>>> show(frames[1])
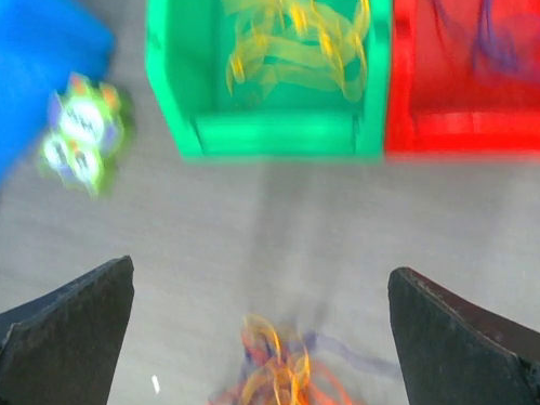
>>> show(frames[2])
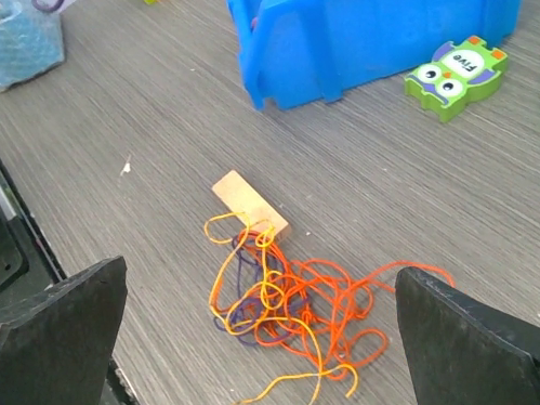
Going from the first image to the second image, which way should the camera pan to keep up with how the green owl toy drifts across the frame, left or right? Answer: Right
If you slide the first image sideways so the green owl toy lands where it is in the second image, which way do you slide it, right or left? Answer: Right
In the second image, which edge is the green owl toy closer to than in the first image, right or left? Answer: Right
